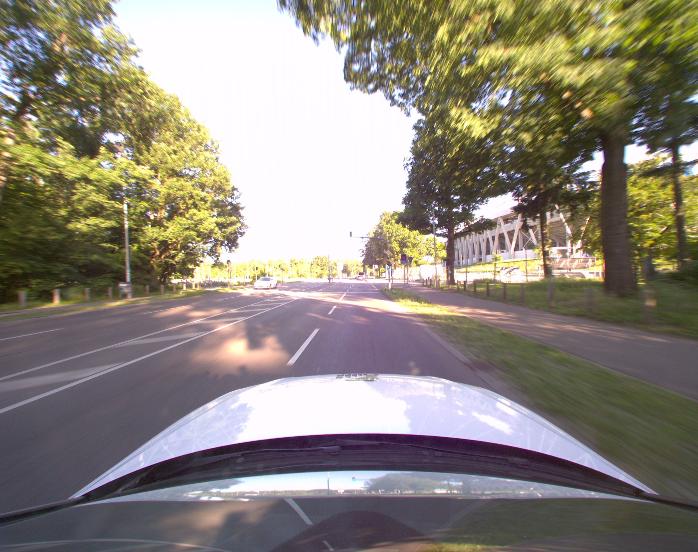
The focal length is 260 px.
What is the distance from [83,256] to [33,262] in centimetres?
289

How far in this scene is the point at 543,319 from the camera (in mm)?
7880

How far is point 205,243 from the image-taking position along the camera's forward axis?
95.6 feet

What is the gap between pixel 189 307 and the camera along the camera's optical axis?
497 inches

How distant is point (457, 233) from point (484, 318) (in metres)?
19.9

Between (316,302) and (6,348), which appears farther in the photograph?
(316,302)

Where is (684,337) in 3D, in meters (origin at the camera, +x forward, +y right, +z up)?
(5.50, 6.97, -1.31)

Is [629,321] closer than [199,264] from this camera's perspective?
Yes

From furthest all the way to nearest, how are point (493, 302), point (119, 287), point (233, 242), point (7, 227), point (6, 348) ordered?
point (233, 242)
point (119, 287)
point (7, 227)
point (493, 302)
point (6, 348)

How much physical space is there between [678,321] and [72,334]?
595 inches

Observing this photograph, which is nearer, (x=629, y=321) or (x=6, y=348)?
(x=6, y=348)

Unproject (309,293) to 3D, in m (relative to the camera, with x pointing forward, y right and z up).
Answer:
(21.65, -3.72, -1.59)

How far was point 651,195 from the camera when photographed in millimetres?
20470

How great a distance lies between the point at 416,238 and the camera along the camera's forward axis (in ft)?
237

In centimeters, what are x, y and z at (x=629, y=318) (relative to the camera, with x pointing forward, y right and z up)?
(693, 730, -116)

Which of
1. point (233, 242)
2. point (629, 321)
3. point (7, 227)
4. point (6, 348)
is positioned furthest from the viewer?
point (233, 242)

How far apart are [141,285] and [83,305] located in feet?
33.2

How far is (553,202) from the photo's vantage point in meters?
21.7

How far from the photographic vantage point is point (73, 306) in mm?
13712

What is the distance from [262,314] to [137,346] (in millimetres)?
4917

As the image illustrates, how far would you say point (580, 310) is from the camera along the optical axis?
833 centimetres

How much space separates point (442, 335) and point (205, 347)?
18.0 ft

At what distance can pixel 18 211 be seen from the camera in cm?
1481
